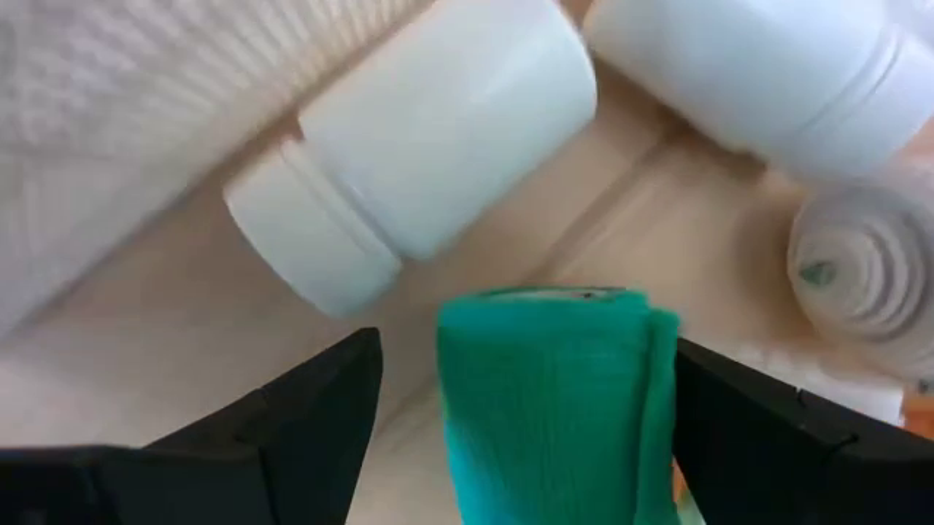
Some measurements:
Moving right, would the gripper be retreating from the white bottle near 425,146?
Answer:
yes
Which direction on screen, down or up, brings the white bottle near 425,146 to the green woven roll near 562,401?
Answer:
down
